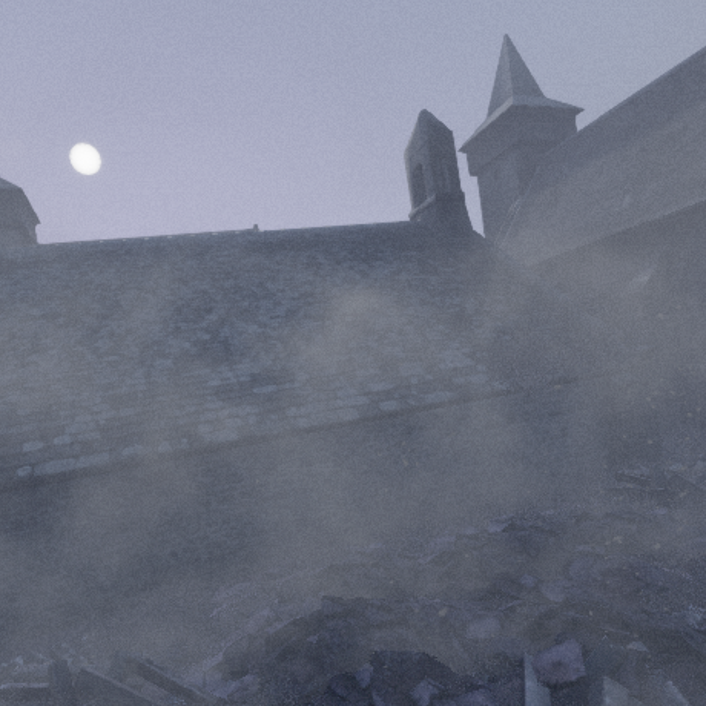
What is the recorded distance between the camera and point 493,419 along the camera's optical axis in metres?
12.1

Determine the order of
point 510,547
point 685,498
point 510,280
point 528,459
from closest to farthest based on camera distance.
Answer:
point 510,547
point 685,498
point 528,459
point 510,280

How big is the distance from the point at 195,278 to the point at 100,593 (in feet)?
29.0

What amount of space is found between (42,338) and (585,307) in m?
14.6

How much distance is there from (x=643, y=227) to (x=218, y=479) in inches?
648

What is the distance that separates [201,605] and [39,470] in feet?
12.6

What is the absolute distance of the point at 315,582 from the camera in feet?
26.3

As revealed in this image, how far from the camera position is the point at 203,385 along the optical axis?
10.7 metres

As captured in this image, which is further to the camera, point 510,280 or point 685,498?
point 510,280

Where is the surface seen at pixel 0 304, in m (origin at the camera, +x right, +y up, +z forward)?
(-9.13, 1.22, 12.12)

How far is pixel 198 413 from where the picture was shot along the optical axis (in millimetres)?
9983

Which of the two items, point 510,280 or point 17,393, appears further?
point 510,280

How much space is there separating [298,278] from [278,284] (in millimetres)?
725

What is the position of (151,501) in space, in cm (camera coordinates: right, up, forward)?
(-394, -289, 898)

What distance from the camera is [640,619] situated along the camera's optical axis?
5205 mm

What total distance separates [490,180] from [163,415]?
2417cm

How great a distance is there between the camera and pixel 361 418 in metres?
10.6

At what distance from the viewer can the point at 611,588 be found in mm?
6563

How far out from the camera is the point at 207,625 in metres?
6.97

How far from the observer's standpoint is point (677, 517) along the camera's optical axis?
29.6 ft

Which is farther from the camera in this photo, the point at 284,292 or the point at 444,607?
the point at 284,292

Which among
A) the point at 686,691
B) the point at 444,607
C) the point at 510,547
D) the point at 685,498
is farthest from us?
the point at 685,498

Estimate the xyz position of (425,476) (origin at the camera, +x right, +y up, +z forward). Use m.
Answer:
(1.64, -2.90, 11.29)
